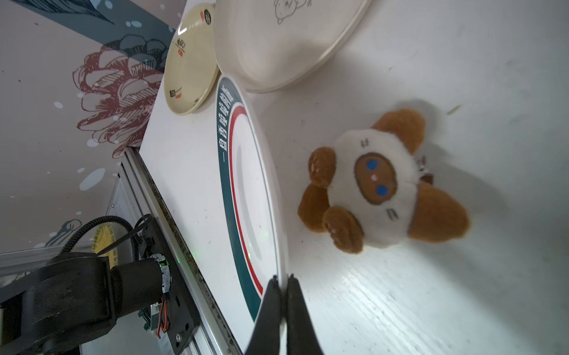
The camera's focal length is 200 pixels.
pixel (406, 269) camera depth - 136mm
the panda toy seen at (378, 187)–pixel (138, 98) distance - 522mm
the panda toy seen at (378, 187) range from camera - 118mm
farther from lens, pixel (59, 315) or pixel (91, 161) - pixel (91, 161)
depth order pixel (308, 207) vs pixel (138, 98) - farther - pixel (138, 98)
line length pixel (308, 207) to pixel (365, 288) - 70mm
